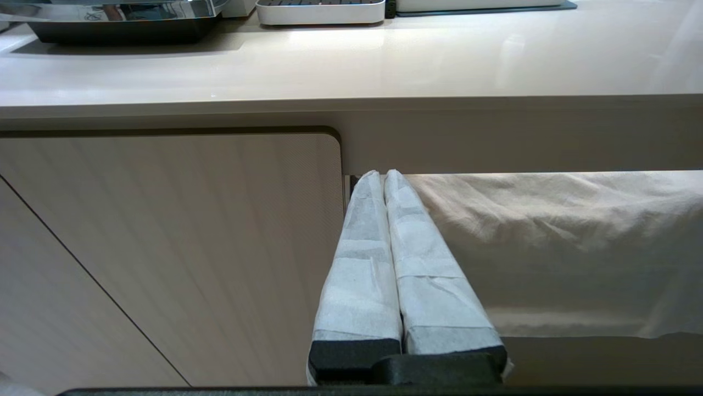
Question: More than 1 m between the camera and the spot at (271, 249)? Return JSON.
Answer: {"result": false}

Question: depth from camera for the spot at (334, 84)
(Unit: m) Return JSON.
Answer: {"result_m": 0.377}

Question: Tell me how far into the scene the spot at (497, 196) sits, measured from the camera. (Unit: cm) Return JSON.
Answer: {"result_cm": 69.1}

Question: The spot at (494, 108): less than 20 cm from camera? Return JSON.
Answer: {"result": false}

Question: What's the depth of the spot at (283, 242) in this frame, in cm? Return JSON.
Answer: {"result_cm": 49.6}

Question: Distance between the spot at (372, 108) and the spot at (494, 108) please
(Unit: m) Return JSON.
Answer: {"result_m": 0.124}

